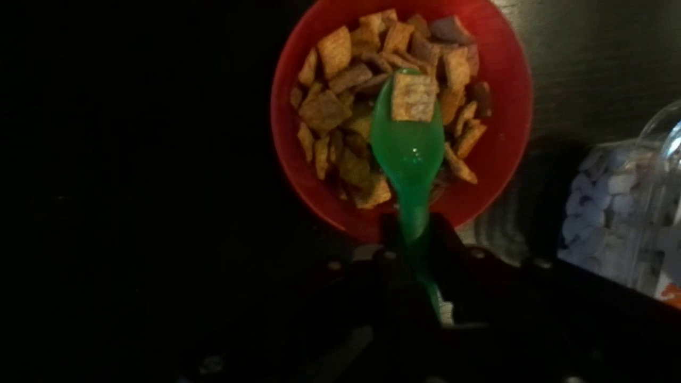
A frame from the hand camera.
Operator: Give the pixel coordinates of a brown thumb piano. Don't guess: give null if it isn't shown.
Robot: null
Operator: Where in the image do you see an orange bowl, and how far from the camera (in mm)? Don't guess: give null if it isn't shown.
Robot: column 510, row 114, 187 millimetres
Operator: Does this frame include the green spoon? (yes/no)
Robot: yes
